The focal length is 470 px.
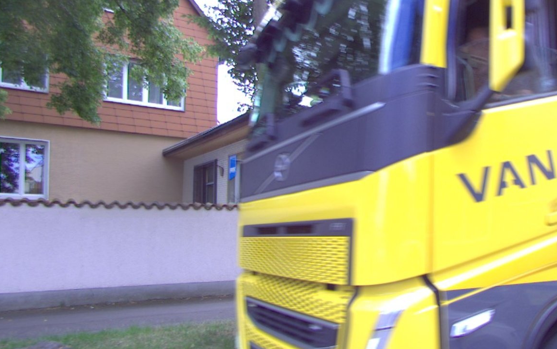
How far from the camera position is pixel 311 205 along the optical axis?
3.69 m

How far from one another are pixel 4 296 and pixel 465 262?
813 cm

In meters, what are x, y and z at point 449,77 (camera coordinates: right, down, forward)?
(0.90, -0.49, 2.44)

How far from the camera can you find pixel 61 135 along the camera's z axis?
1739 centimetres

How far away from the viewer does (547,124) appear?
2.42 meters

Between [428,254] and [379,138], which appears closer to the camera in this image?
[428,254]

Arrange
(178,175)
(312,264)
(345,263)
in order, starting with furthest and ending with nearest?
1. (178,175)
2. (312,264)
3. (345,263)

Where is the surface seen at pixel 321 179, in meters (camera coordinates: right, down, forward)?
(0.33, 0.04, 3.57)

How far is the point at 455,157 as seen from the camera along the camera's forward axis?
7.60 ft

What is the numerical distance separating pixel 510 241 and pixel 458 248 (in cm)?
28

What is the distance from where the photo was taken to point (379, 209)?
283 centimetres

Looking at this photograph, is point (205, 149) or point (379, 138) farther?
point (205, 149)

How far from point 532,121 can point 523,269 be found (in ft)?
2.42

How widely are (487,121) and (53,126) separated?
1727 cm

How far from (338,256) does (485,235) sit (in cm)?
119

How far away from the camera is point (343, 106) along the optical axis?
11.2 feet

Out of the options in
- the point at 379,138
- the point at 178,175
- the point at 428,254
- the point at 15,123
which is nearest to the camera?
the point at 428,254

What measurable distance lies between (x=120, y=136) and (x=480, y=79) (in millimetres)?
17051

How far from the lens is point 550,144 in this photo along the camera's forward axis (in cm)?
240

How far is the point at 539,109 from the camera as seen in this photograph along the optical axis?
7.33 feet

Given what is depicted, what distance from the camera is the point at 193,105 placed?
1913 cm

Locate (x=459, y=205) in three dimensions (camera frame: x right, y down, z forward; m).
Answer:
(0.92, 0.15, 2.29)

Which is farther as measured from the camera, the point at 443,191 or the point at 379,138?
the point at 379,138
